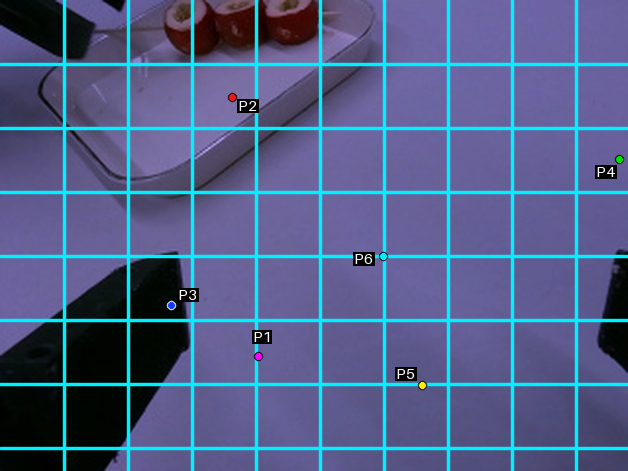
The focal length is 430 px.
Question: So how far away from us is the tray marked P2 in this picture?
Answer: 0.222m

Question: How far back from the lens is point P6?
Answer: 0.145m

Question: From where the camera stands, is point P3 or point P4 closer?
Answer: point P3

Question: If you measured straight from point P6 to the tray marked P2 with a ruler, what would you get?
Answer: 0.127m

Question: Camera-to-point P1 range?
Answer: 0.136m

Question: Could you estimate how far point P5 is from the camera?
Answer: 0.117m

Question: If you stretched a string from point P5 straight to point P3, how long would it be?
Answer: 0.071m

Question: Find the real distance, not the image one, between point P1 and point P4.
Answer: 0.142m

